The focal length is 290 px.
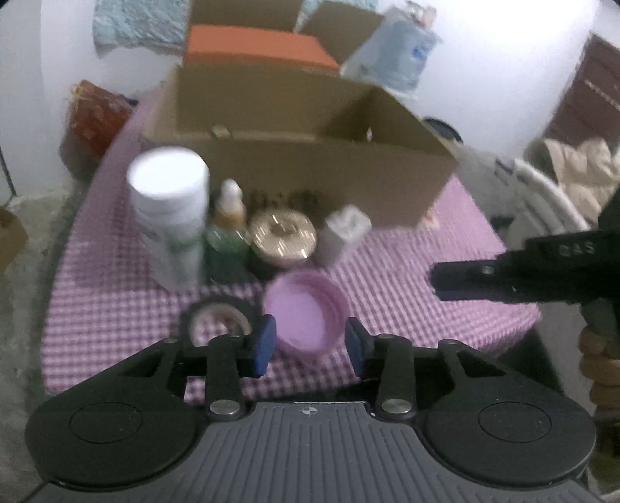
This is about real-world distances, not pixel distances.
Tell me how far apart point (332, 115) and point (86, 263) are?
0.39 m

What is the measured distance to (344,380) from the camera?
22.3cm

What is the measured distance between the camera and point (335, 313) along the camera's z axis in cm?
25.2

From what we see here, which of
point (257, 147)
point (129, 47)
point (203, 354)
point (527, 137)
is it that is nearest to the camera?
point (203, 354)

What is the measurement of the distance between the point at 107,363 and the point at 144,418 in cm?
18.0

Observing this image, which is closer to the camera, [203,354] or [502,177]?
[203,354]

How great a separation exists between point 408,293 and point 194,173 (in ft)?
0.78

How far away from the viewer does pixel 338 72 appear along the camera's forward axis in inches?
27.38

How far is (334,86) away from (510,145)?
2.75 metres

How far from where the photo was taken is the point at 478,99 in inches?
66.97

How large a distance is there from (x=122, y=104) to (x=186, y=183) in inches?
41.36

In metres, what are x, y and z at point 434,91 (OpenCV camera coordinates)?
(0.837, -1.101, 1.611)

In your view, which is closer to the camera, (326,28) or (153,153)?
(153,153)

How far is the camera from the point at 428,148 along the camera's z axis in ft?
1.08

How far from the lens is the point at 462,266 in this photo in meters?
0.15

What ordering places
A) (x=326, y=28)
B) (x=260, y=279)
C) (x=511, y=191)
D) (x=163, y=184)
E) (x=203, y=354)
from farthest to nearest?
(x=326, y=28)
(x=511, y=191)
(x=260, y=279)
(x=163, y=184)
(x=203, y=354)

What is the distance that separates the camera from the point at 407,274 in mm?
316

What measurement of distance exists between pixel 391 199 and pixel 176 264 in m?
0.21

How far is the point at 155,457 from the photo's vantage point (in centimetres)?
4.1

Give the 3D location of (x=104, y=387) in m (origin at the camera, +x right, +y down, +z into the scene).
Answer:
(-0.054, 0.035, 0.057)

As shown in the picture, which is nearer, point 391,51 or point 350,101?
point 350,101

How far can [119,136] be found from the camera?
35.1cm

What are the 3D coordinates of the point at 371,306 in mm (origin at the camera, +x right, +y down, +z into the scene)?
(60, 50, 277)
